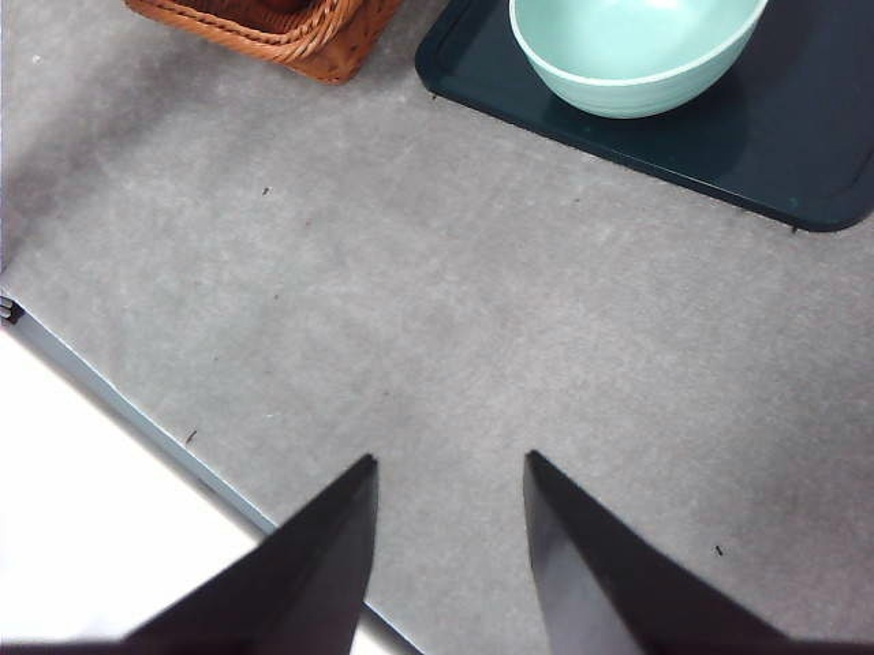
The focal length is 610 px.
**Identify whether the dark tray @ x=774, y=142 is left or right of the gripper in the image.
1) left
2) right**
2)

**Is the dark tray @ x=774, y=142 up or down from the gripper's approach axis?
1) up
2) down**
1)

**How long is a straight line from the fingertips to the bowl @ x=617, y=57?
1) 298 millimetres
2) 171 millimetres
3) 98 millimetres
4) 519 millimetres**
1)

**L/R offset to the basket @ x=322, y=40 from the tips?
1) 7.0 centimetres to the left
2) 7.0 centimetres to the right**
1)

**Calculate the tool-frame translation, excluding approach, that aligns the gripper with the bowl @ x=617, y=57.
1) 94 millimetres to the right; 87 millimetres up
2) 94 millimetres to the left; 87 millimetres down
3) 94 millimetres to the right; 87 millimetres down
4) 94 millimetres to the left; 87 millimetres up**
1)

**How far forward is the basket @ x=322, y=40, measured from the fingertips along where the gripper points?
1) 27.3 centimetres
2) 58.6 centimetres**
1)

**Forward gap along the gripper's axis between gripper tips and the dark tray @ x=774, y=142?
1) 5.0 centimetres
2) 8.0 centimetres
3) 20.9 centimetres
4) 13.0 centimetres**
3)

